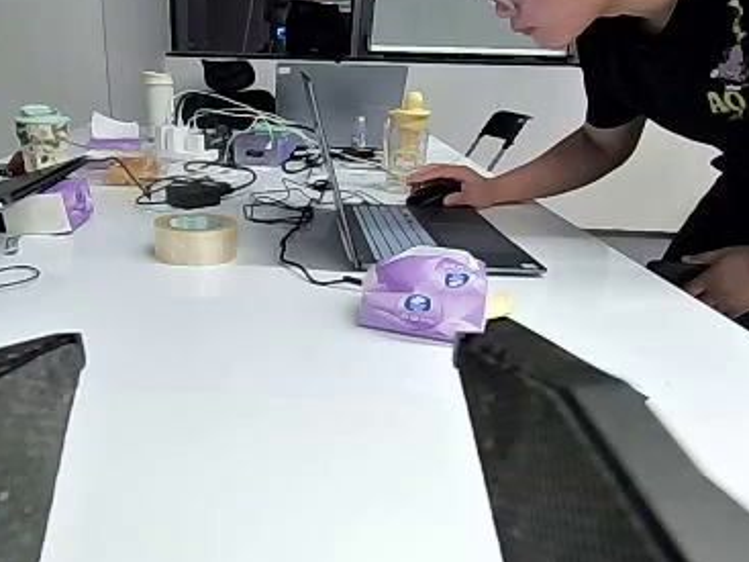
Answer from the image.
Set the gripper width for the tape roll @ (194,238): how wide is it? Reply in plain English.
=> 10 centimetres
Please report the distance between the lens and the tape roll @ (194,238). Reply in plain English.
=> The depth is 76 centimetres.
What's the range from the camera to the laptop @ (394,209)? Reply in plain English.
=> About 100 centimetres.
